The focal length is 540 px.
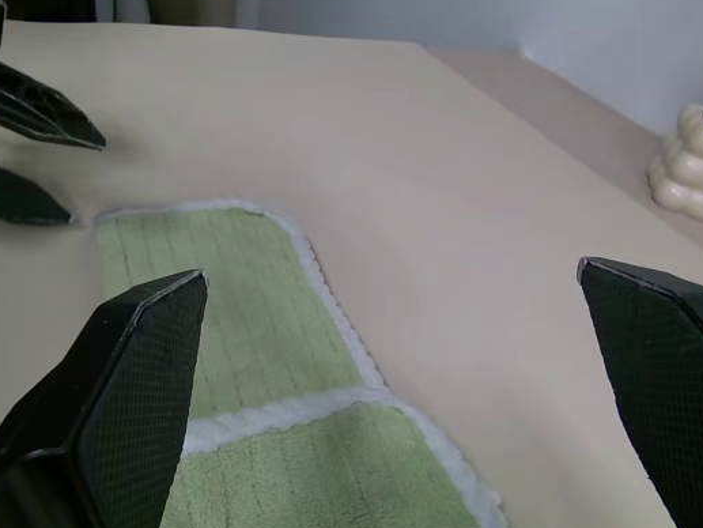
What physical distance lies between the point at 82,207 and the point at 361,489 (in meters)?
0.227

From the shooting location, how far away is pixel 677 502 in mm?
73

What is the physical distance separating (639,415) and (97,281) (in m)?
0.257

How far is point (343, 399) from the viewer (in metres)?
0.244

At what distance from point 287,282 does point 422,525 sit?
14.5cm

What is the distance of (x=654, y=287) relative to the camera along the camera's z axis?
3.06 inches

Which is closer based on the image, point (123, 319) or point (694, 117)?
point (123, 319)

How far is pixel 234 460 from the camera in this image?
0.209 metres

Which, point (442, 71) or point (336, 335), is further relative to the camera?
point (442, 71)

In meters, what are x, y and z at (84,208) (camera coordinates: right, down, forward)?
(-0.157, -0.032, 0.312)

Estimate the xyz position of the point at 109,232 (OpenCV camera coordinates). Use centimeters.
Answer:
(-13.7, -1.8, 30.1)

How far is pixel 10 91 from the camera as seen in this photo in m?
0.217

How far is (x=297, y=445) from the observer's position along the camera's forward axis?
0.717 feet

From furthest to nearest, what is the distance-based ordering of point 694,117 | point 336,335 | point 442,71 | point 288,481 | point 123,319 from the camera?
1. point 442,71
2. point 694,117
3. point 336,335
4. point 288,481
5. point 123,319

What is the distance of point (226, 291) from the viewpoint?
11.19 inches

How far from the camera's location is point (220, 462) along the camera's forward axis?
0.208m

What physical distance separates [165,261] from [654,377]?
0.260m

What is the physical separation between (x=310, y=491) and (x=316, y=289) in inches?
4.78

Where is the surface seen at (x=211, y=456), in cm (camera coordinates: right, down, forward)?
(-5.4, 7.5, 20.9)

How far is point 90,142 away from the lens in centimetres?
24.3

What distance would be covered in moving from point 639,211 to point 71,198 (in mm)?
457

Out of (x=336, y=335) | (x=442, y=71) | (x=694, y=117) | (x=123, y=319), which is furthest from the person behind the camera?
(x=442, y=71)

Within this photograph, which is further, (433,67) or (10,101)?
(433,67)
